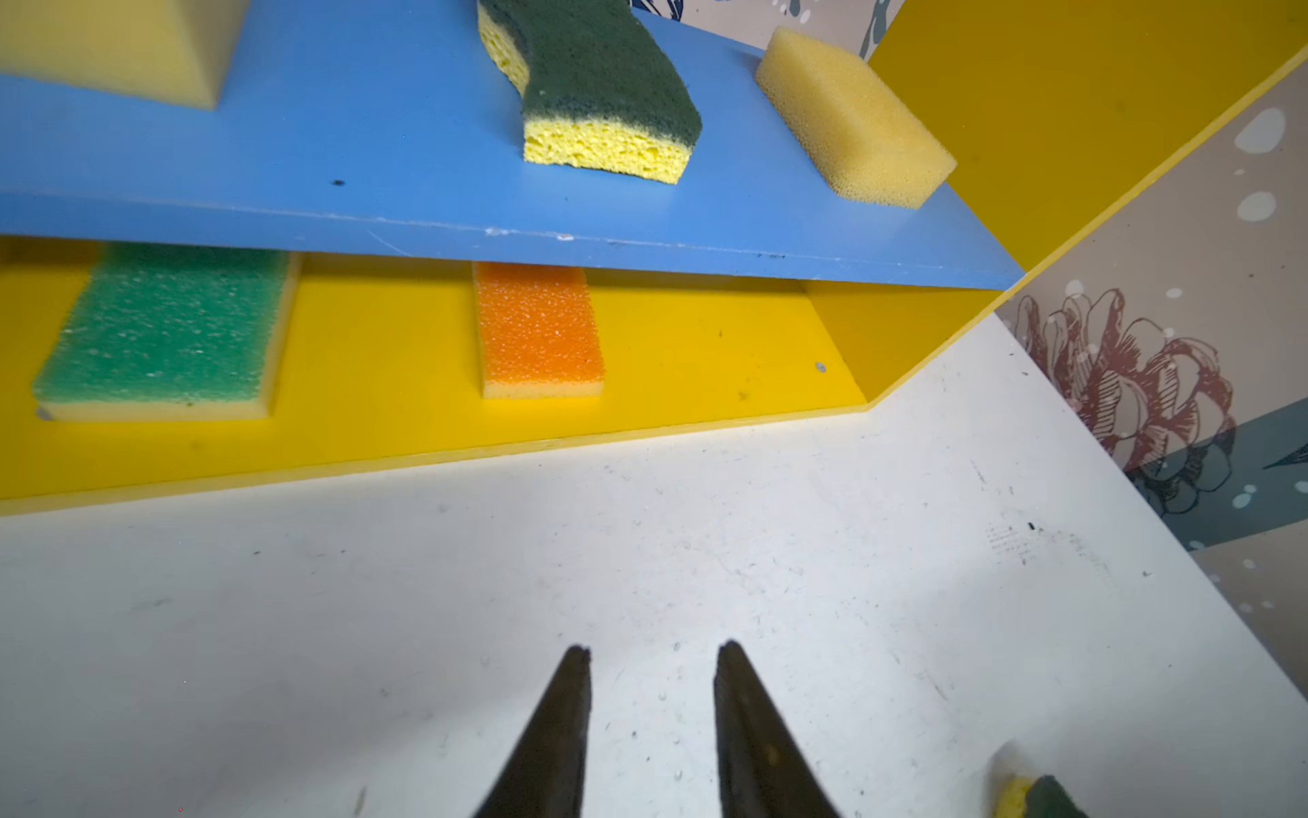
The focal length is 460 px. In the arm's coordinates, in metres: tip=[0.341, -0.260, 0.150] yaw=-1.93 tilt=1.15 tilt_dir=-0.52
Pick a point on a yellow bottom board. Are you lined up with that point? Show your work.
Yellow bottom board: pixel (396, 396)
Going straight down, the gripper lands at: (536, 723)
Gap right in the image ≈ -0.094 m
Gap up in the image ≈ 0.130 m
Image right, in the arm's axes = (cos(yaw), sin(yaw)) = (cos(-1.93), sin(-1.93)) = (-0.352, -0.936)
Image up, in the arm's axes = (-sin(yaw), cos(yaw)) = (0.936, -0.352)
Move = gap right * image right + gap up * image up = -0.094 * (-0.352, -0.936) + 0.130 * (0.936, -0.352) = (0.155, 0.042) m
Target = tip + move = (0.341, -0.260) + (0.155, 0.042) = (0.496, -0.218) m
Length of the move = sqrt(0.155^2 + 0.042^2) = 0.161 m
Lined up (within 0.02 m)? 0.161 >= 0.02, so no
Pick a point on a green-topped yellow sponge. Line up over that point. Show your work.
Green-topped yellow sponge: pixel (165, 326)
Going straight down, the gripper lands at: (536, 723)
Gap right in the image ≈ -0.184 m
Gap up in the image ≈ 0.129 m
Image right, in the arm's axes = (cos(yaw), sin(yaw)) = (cos(-1.93), sin(-1.93)) = (-0.352, -0.936)
Image up, in the arm's axes = (-sin(yaw), cos(yaw)) = (0.936, -0.352)
Move = gap right * image right + gap up * image up = -0.184 * (-0.352, -0.936) + 0.129 * (0.936, -0.352) = (0.186, 0.127) m
Target = tip + move = (0.341, -0.260) + (0.186, 0.127) = (0.527, -0.133) m
Length of the move = sqrt(0.186^2 + 0.127^2) = 0.225 m
Lined up to begin with (within 0.02 m)? 0.225 >= 0.02, so no
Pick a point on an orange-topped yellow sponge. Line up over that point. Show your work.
Orange-topped yellow sponge: pixel (539, 326)
Going straight down, the gripper lands at: (536, 723)
Gap right in the image ≈ -0.030 m
Gap up in the image ≈ 0.180 m
Image right, in the arm's axes = (cos(yaw), sin(yaw)) = (cos(-1.93), sin(-1.93)) = (-0.352, -0.936)
Image up, in the arm's axes = (-sin(yaw), cos(yaw)) = (0.936, -0.352)
Move = gap right * image right + gap up * image up = -0.030 * (-0.352, -0.936) + 0.180 * (0.936, -0.352) = (0.179, -0.035) m
Target = tip + move = (0.341, -0.260) + (0.179, -0.035) = (0.520, -0.295) m
Length of the move = sqrt(0.179^2 + (-0.035)^2) = 0.182 m
Lined up to begin with (within 0.02 m)? 0.182 >= 0.02, so no
